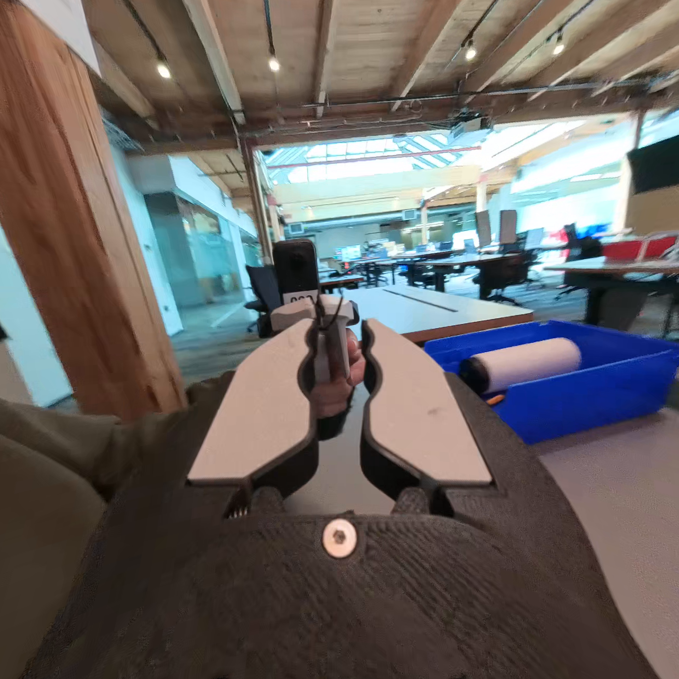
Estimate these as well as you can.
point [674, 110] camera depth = 4.94 meters
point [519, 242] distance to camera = 3.67 meters
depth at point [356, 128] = 4.75 meters
